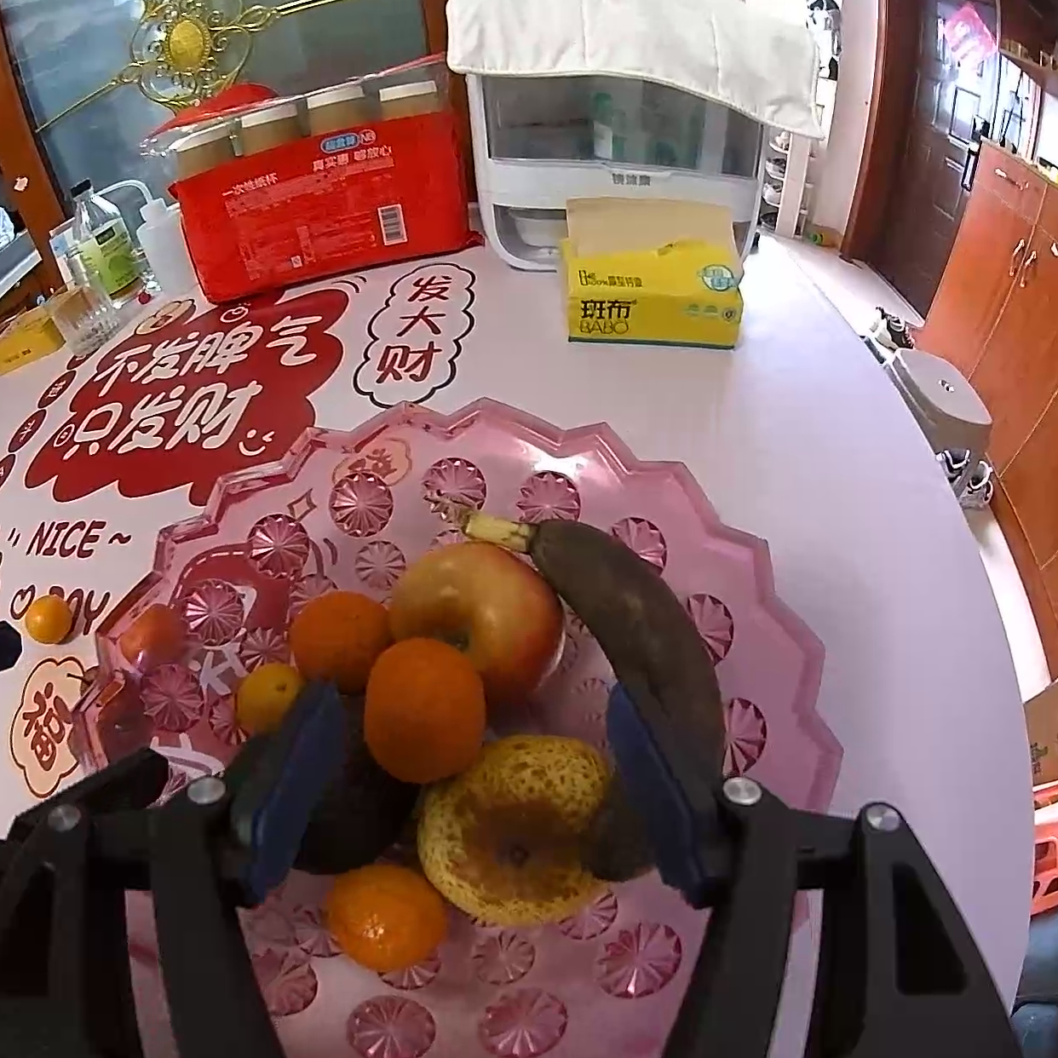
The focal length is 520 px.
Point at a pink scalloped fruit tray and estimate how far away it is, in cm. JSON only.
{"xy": [472, 988], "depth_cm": 12.8}
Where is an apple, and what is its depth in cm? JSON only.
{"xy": [472, 596], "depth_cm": 17.4}
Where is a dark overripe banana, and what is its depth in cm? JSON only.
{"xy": [619, 596], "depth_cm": 17.2}
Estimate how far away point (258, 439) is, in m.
0.329
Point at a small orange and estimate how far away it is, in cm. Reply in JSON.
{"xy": [387, 916], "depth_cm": 12.8}
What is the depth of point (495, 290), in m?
0.408
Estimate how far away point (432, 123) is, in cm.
35.2
